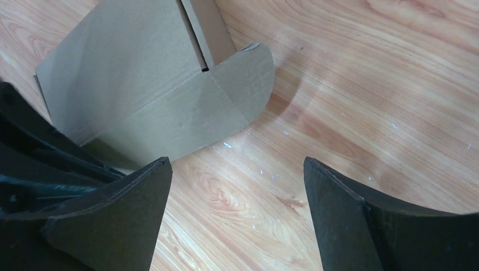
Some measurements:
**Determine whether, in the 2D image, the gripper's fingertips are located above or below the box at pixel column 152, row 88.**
Below

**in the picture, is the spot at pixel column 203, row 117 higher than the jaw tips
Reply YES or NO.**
YES

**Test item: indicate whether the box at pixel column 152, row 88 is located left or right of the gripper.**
Left

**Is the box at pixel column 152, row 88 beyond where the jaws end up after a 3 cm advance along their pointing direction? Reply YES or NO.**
YES

